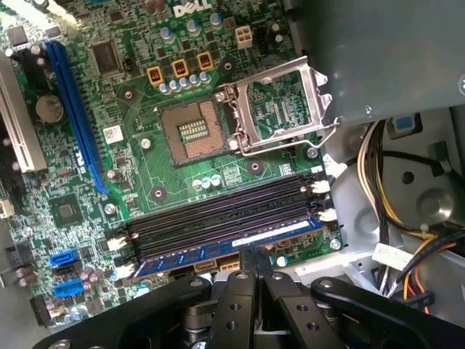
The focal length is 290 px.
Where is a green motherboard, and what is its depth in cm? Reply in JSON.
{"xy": [150, 61], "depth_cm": 20.5}
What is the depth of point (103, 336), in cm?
7.9
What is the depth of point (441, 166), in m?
0.219
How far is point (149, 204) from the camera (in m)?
0.216
